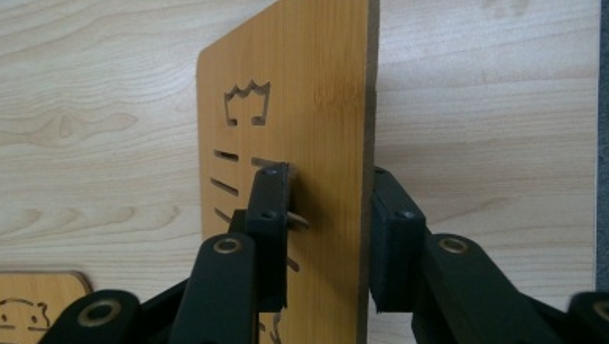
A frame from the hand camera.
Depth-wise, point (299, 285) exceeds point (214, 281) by 3.7 centimeters.
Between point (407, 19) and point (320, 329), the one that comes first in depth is point (320, 329).
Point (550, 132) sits 15.4 centimeters from the camera.
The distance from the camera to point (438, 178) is 16.8 centimeters.
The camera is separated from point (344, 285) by 8.3 centimeters.
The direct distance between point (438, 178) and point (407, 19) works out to 7.7 centimeters.
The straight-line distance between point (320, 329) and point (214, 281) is 4.2 centimeters.
